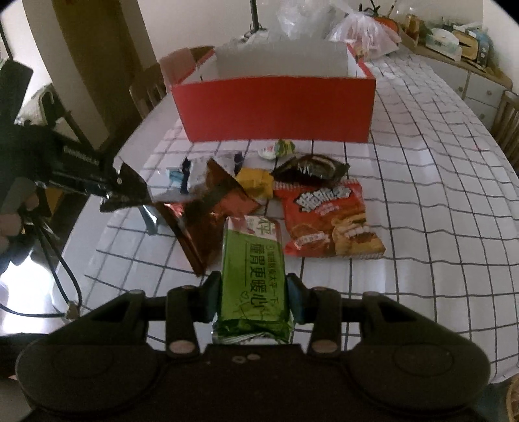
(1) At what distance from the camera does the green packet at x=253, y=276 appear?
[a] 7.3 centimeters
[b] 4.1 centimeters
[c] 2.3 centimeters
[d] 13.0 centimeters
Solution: [d]
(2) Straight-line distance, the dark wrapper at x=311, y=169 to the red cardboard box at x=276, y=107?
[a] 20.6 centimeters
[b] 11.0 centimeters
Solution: [b]
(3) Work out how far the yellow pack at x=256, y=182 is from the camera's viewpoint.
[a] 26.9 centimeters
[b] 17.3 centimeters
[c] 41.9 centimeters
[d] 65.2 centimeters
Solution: [a]
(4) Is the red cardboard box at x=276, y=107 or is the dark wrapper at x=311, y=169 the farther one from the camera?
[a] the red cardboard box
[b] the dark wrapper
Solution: [a]
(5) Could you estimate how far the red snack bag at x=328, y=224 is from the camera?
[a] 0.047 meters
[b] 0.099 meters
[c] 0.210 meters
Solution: [c]
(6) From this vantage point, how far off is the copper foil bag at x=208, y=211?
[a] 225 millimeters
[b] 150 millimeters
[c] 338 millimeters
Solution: [a]
